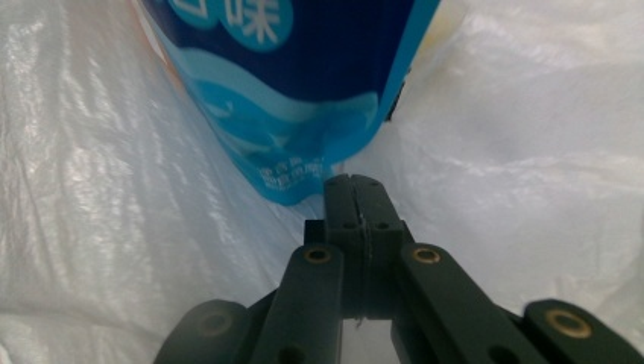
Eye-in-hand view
Measured in 3D, the distance from point [526, 237] to point [254, 35] is fourteen centimetres.
The z-distance from the camera to point [526, 237] is fourteen centimetres.
Point [26, 44] appears at a camera distance of twenty-one centimetres.
Of the two, point [102, 179] and point [255, 25], the one nearest the camera is point [255, 25].
The photo places point [254, 35] at a depth of seven centimetres.
The range from the camera to point [31, 273] is fifteen centimetres.
From point [255, 25] to point [26, 44] it is twenty-three centimetres.
Looking through the camera, point [527, 40] is about nineteen centimetres away.
